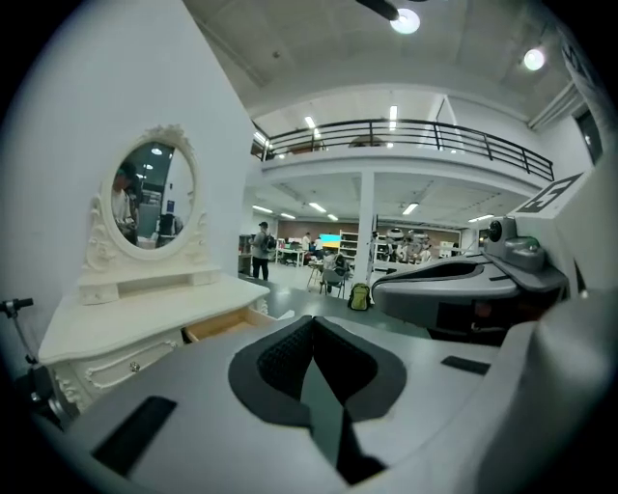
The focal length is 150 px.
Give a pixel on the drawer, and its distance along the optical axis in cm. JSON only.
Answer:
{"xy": [227, 323], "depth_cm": 60.5}

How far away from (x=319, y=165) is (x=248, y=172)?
1546mm

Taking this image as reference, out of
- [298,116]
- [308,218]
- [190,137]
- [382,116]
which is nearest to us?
[190,137]

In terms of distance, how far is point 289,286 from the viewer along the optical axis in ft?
11.000

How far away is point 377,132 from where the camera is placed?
2369 mm

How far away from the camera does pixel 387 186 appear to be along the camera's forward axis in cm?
292.4

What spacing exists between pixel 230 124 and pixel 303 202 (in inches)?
155.06

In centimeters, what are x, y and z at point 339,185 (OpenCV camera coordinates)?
(70.8, -144.1, 340.2)

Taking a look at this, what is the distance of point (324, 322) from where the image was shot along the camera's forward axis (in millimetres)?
92

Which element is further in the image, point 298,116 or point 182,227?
point 298,116

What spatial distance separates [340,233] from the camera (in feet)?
17.485

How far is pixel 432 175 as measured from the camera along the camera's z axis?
6.138 ft

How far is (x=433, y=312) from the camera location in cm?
7.3

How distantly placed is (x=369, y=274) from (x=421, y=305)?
8.273ft

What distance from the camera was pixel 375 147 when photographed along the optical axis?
84.77 inches

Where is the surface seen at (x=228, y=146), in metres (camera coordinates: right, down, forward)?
(-0.589, -0.708, 0.854)

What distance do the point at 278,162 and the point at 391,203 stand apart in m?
3.141

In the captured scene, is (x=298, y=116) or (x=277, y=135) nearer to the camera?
(x=277, y=135)
